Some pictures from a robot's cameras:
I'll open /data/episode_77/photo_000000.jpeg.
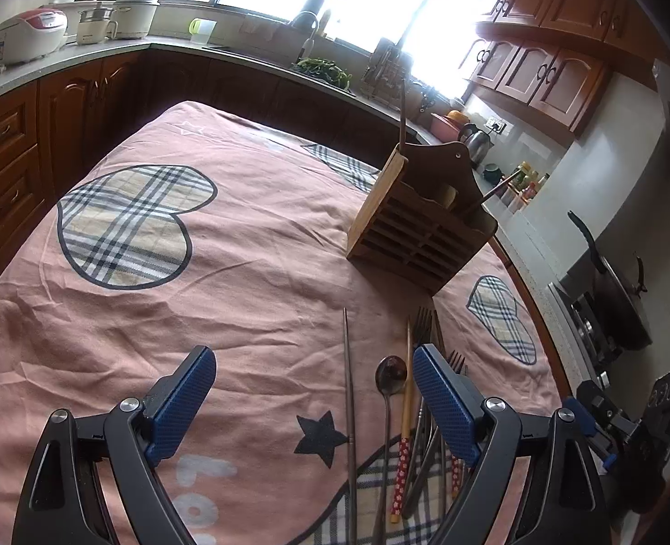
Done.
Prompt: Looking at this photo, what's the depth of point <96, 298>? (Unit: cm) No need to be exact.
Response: Its depth is about 15 cm.

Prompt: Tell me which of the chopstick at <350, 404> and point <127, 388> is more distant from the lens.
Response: The chopstick at <350, 404> is farther.

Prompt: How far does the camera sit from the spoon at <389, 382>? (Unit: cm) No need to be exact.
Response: The camera is 24 cm from the spoon at <389, 382>.

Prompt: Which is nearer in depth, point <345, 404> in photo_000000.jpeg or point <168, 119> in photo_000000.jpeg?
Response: Point <345, 404> in photo_000000.jpeg, I think.

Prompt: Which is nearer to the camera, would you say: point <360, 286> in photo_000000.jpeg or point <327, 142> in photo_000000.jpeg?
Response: Point <360, 286> in photo_000000.jpeg, by the look of it.

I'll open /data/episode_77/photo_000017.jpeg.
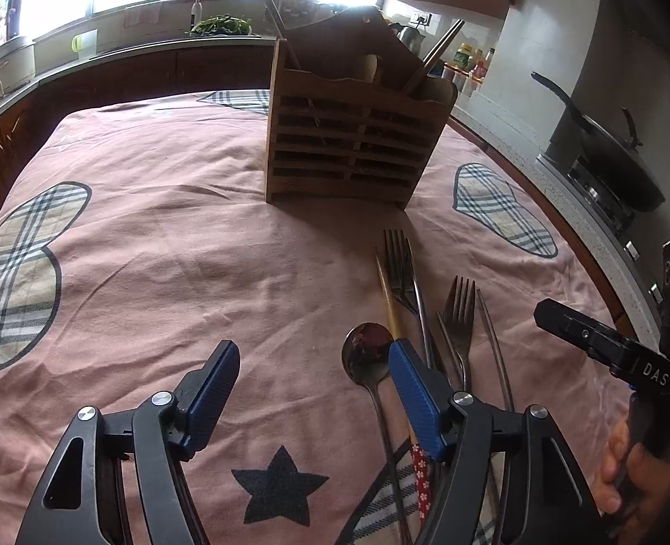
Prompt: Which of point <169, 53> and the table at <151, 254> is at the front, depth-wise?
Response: The table at <151, 254> is the nearer one.

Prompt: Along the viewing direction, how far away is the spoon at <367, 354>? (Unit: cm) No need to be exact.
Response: I'd say 15 cm.

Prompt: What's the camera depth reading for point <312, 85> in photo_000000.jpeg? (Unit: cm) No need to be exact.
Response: Around 107 cm.

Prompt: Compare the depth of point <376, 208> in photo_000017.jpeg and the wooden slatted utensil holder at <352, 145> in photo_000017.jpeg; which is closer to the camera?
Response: Closer: the wooden slatted utensil holder at <352, 145> in photo_000017.jpeg

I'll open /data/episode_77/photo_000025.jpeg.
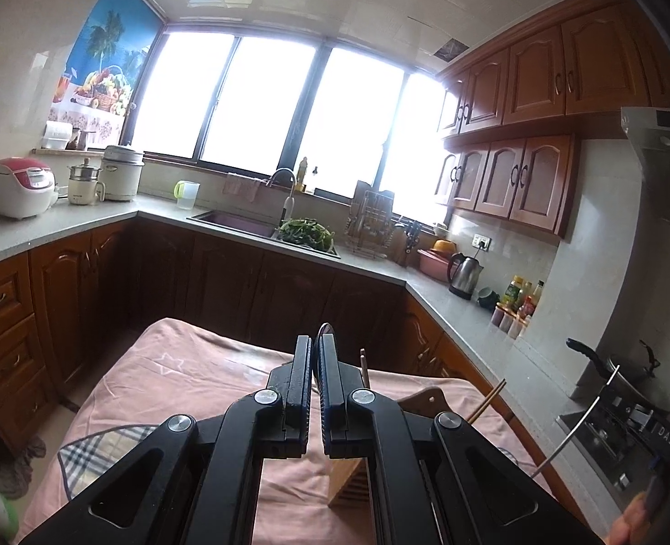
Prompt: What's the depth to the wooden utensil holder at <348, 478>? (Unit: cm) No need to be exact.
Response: Roughly 25 cm from the viewpoint.

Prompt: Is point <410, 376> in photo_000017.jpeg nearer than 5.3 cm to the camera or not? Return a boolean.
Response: False

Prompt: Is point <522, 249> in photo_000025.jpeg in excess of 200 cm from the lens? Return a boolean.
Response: False

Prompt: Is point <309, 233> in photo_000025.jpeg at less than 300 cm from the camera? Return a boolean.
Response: True

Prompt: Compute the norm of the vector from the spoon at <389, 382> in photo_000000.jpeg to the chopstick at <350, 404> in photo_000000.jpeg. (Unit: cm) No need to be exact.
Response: approx 5 cm

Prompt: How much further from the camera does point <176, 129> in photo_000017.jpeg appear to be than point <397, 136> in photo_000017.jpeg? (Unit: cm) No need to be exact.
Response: Roughly 7 cm farther from the camera.

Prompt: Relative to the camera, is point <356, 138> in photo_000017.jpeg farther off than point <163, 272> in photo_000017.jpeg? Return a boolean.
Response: True

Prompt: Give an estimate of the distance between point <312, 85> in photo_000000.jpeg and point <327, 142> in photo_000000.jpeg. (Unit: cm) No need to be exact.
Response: I'd say 30 cm.

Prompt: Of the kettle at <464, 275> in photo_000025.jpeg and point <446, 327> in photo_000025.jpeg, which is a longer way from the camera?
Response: the kettle at <464, 275> in photo_000025.jpeg

